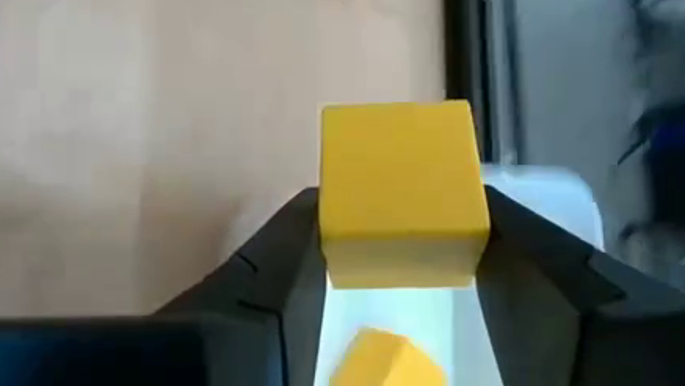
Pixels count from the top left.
**Tell me how wide the yellow block seen at (402, 215) is. Give it in inches. Reply in plain English.**
For the yellow block seen at (402, 215), the width is 1.1 inches.

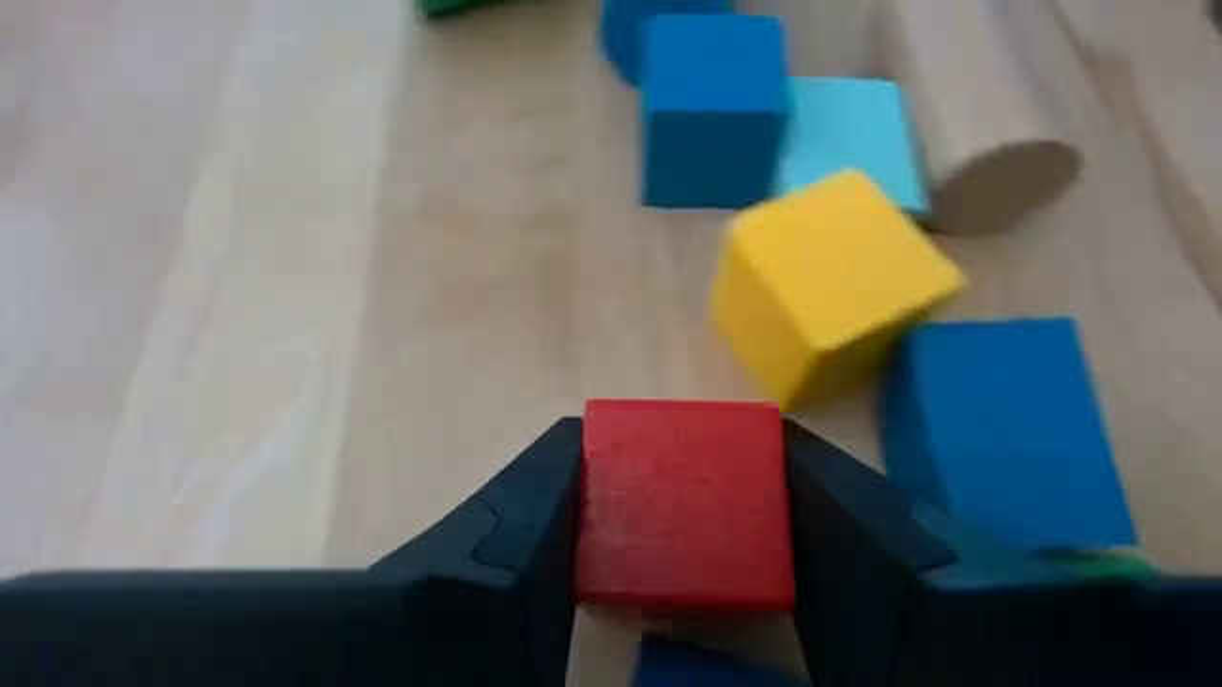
**Tell me how wide the red cube seen at (684, 554) is. Give it in inches. Reply in plain English.**
For the red cube seen at (684, 554), the width is 1.1 inches.

